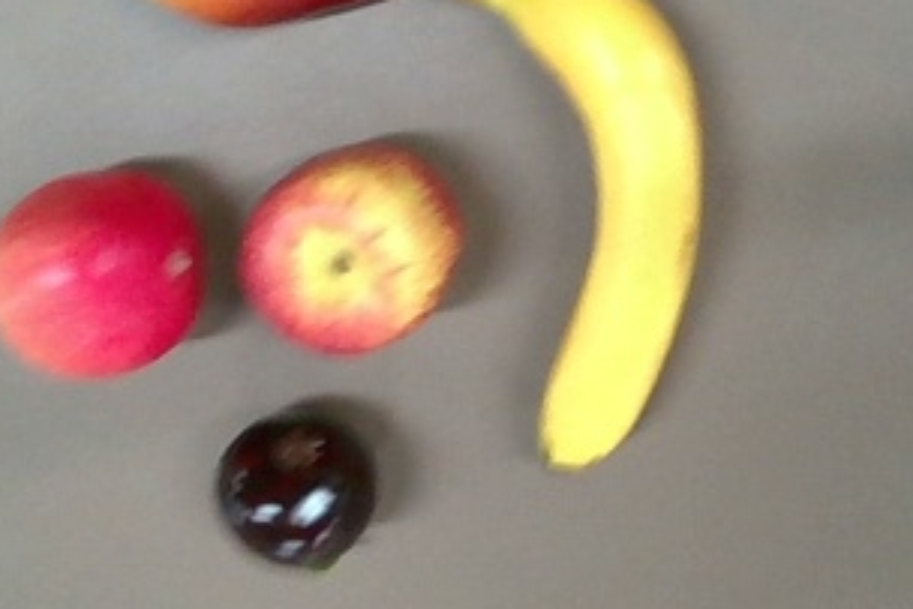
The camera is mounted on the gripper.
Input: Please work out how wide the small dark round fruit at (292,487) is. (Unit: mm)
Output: approx. 59mm
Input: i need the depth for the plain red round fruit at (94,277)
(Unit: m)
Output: approx. 0.401m
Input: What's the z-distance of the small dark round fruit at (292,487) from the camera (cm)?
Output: approx. 42.8cm
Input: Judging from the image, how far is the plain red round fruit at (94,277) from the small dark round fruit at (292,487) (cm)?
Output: approx. 10.5cm
